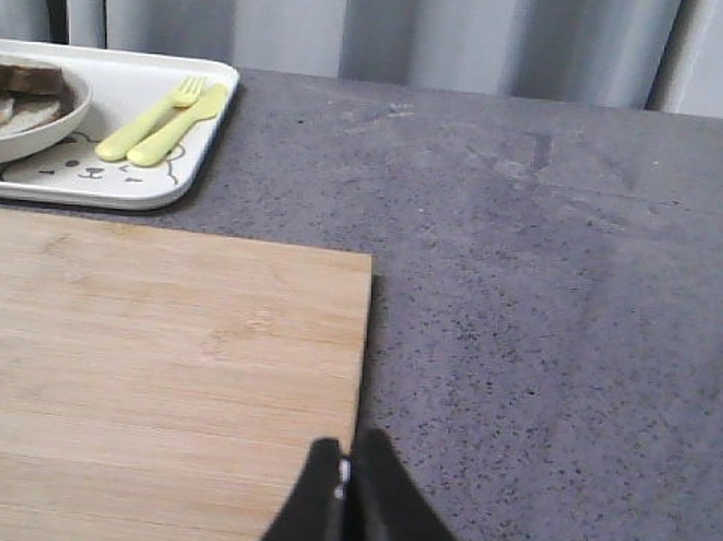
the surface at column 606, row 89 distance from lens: 72.1 cm
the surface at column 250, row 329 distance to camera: 35.6 cm
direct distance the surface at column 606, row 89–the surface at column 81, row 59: 48.8 cm
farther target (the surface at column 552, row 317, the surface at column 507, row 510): the surface at column 552, row 317
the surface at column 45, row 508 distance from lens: 26.2 cm
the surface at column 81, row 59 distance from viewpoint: 66.7 cm
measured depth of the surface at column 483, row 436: 33.4 cm
